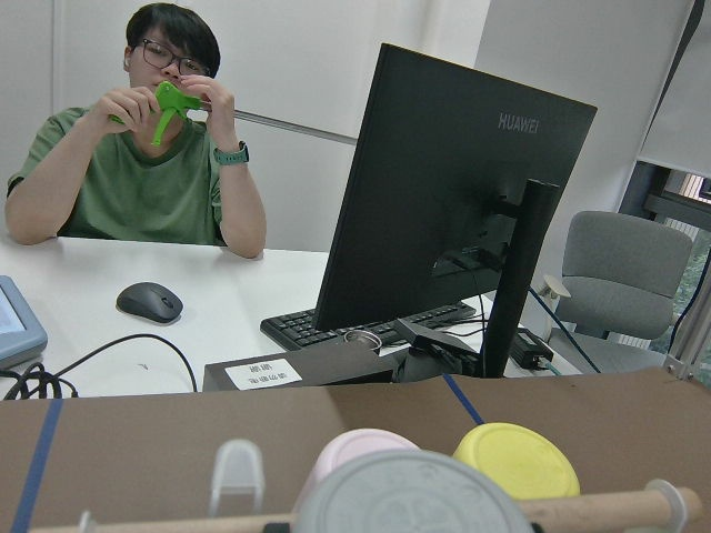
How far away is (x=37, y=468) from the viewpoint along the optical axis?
0.380m

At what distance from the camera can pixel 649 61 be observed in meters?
2.066

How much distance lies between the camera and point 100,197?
3.580 feet

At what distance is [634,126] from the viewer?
7.127 ft

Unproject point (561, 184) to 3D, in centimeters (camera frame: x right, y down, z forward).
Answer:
(34.0, -13.3, 85.3)

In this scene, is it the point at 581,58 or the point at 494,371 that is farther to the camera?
the point at 581,58

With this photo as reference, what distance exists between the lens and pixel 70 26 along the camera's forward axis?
6.240ft

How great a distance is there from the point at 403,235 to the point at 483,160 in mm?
149

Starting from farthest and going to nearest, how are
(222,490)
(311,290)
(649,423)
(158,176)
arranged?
(158,176)
(311,290)
(649,423)
(222,490)

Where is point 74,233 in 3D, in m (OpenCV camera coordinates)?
(-0.601, -0.066, 1.095)

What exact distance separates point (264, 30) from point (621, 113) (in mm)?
1523

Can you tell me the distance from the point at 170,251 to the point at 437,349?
0.612 metres

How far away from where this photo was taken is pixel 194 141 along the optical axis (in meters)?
1.145

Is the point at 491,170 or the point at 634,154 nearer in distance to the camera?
the point at 491,170

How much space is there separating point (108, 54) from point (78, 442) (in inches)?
78.12

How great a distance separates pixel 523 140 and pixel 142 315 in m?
0.627

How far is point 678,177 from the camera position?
7.451ft

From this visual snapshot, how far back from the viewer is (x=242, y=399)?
1.645 ft

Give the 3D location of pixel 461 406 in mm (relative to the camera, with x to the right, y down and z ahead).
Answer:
(114, 154, 558)

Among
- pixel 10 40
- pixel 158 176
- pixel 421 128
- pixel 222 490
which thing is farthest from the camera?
pixel 10 40

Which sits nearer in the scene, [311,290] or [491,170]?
[491,170]

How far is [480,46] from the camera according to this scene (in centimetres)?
177.4

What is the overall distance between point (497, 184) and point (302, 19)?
1820mm
